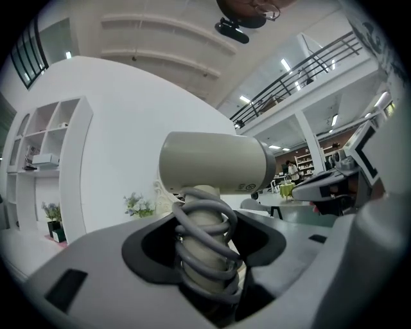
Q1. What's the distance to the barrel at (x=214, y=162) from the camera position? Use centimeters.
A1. Roughly 9.4 cm.

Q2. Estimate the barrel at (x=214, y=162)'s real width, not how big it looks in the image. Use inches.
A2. Roughly 2.3 in.

